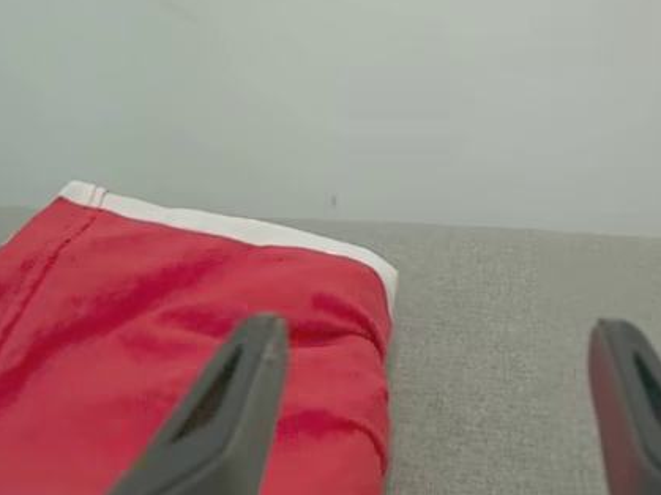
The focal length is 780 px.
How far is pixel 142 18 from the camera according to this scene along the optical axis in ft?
2.257

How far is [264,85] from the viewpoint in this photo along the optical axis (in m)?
0.693

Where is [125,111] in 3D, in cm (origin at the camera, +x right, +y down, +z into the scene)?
(-18.4, -12.4, 73.4)

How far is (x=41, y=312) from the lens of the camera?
271 millimetres

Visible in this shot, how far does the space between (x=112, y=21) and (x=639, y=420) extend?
68.4 cm

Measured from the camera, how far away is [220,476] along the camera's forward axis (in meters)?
0.081

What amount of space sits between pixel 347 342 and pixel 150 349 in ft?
0.209

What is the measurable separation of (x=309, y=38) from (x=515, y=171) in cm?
21.1

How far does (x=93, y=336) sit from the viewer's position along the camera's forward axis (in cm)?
27.4

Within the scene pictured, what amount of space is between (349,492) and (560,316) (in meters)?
0.160

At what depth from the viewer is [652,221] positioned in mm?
671

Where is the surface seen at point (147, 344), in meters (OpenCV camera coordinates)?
(-0.059, 0.032, 0.266)

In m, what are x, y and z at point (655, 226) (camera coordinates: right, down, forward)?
(0.291, -0.019, 0.671)

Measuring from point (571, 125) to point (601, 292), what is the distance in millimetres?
322

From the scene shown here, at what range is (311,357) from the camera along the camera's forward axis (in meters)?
0.258

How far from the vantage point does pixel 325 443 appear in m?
0.229

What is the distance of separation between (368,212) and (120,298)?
46.1cm

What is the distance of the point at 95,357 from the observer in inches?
10.45
